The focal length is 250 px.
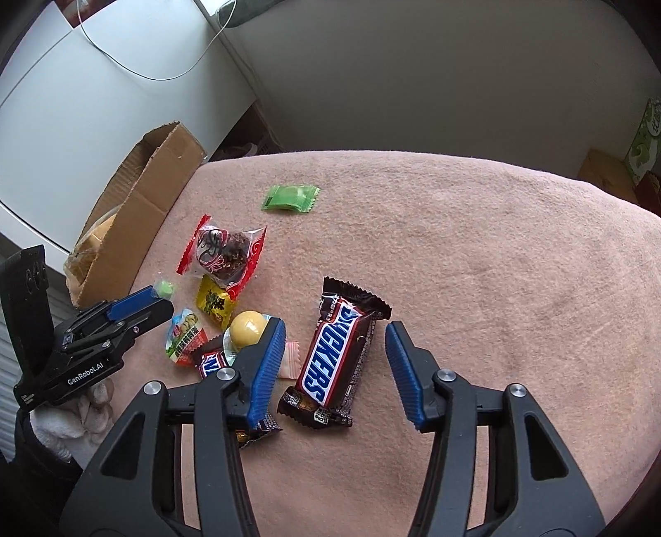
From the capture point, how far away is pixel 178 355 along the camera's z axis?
15.3 centimetres

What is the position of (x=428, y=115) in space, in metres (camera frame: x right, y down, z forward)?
(0.242, -0.368, 0.534)

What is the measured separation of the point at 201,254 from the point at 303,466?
0.157 metres

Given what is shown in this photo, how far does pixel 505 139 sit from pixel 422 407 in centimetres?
70.3

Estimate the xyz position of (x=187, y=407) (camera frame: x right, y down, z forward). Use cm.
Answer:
(-4.5, 4.6, 6.1)

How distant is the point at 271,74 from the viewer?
0.543 meters

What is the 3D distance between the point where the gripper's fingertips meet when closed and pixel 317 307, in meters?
0.027

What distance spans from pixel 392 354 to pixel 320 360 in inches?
1.54

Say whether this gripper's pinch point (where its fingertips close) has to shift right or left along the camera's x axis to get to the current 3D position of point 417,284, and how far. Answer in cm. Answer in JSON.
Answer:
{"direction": "right", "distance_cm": 4.8}

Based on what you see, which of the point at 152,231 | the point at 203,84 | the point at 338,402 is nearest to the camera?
the point at 338,402

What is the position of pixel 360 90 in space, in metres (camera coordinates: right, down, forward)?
(0.071, -0.425, 0.530)

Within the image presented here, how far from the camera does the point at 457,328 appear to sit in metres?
0.121

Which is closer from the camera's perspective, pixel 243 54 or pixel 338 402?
pixel 338 402

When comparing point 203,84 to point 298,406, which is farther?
point 203,84

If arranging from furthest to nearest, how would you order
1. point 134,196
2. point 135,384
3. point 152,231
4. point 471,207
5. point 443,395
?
point 152,231, point 134,196, point 135,384, point 471,207, point 443,395

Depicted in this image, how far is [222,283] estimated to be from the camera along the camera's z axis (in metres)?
0.162

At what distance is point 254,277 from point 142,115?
0.489 m

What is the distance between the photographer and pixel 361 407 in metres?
0.120

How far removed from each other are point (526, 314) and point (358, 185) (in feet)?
0.469

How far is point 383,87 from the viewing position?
1.646 feet

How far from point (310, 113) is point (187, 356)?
2.310 ft

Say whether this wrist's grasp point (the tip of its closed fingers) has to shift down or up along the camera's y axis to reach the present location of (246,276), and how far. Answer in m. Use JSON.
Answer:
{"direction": "up", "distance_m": 0.027}

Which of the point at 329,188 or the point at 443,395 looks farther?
the point at 329,188

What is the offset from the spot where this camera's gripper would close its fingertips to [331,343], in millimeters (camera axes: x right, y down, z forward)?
(-1, 4, -8)

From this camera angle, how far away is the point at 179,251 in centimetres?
22.2

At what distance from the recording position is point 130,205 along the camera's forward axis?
0.209m

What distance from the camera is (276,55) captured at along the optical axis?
478mm
